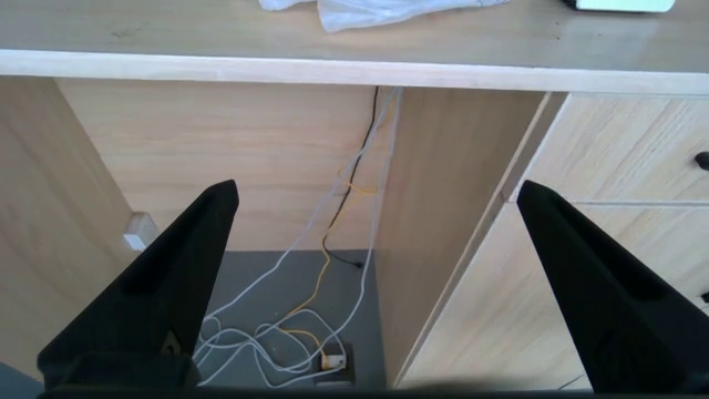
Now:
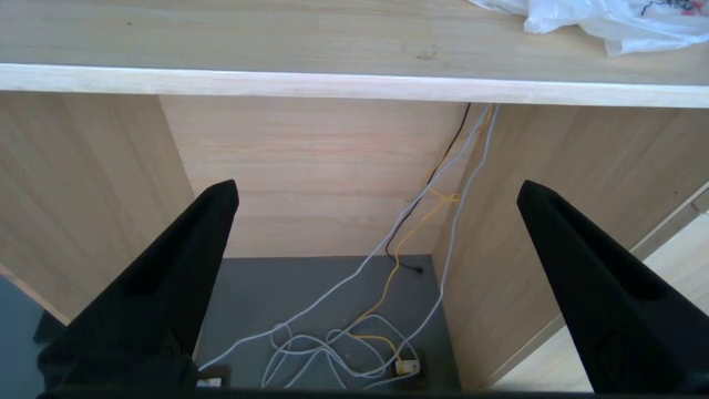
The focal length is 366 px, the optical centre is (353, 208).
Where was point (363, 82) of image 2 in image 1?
[35, 59]
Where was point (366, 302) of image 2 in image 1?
[299, 296]
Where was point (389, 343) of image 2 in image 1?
[313, 337]
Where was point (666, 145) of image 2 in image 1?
[486, 130]
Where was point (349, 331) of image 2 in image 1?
[279, 326]
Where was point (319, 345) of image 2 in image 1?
[246, 339]
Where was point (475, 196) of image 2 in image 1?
[391, 189]
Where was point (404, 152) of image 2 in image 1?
[321, 144]
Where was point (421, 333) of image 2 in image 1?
[352, 328]
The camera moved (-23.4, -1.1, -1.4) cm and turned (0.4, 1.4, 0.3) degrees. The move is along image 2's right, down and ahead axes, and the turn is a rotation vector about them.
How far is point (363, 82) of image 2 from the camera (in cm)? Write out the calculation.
Match in image 1: (35, 59)
Lens distortion: small
Without the rotation = (35, 59) rotated by (-0.4, -1.4, -0.3) degrees = (19, 60)
Disparity in x = 19 - 363 = -344 px
Pixels from centre = 19 - 353 = -334 px
Depth = (focal length * move right - pixels from centre * move ahead) / disparity = (366 * (-23.4) - (-334) * (-1.4)) / (-344) = (-8564.4 - 467.6) / (-344) = -9032 / (-344) = 26.3 cm
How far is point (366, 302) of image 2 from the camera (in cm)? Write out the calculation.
Match in image 1: (299, 296)
Lens distortion: small
Without the rotation = (299, 296) rotated by (-0.4, -1.4, -0.3) degrees = (290, 299)
Disparity in x = 290 - 366 = -76 px
Pixels from centre = 290 - 353 = -63 px
Depth = (focal length * move right - pixels from centre * move ahead) / disparity = (366 * (-23.4) - (-63) * (-1.4)) / (-76) = (-8564.4 - 88.2) / (-76) = -8652.6 / (-76) = 113.9 cm
